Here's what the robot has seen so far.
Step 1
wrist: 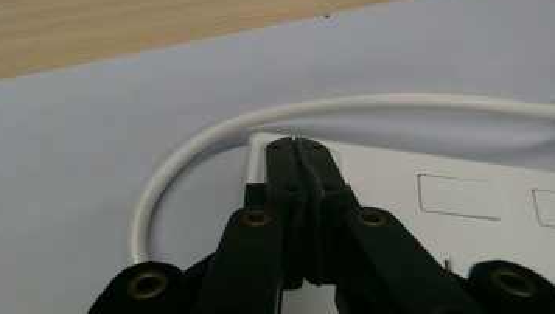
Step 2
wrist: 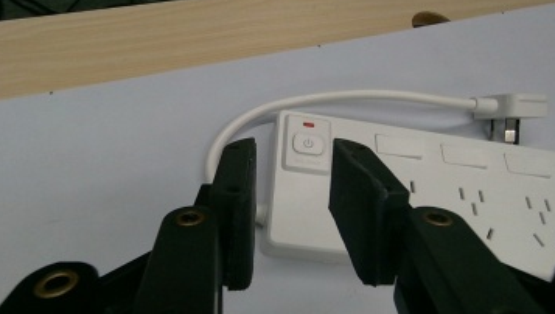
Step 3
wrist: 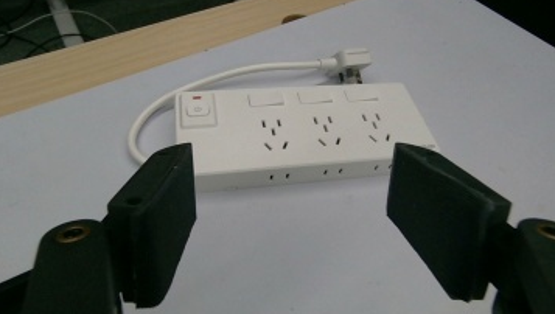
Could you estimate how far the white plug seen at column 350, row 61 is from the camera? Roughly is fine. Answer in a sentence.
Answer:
It's about 33 centimetres away.
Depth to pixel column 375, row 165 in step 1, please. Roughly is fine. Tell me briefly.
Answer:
About 12 centimetres.
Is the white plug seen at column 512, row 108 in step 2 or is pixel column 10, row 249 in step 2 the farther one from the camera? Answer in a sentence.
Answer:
The farther one is the white plug seen at column 512, row 108 in step 2.
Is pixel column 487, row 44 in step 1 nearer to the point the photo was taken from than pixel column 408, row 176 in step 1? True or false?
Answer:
false
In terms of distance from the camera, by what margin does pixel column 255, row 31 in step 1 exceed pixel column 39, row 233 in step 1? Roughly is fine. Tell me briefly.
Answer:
by 5 centimetres
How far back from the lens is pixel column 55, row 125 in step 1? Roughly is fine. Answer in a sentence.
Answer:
It's roughly 14 centimetres from the lens.
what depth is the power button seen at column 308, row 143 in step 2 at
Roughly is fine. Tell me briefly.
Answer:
Around 20 centimetres.
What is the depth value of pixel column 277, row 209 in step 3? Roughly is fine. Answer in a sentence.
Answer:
The camera is 26 centimetres from pixel column 277, row 209 in step 3.
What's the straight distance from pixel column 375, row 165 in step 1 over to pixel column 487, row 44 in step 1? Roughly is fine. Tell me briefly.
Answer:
12 centimetres or so.
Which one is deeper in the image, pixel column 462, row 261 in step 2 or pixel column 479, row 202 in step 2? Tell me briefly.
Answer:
Pixel column 479, row 202 in step 2, I'd say.
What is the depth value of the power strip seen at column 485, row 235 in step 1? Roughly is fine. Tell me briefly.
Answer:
12 centimetres from the camera.
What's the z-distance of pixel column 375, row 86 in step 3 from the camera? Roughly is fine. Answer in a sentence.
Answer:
The camera is 32 centimetres from pixel column 375, row 86 in step 3.
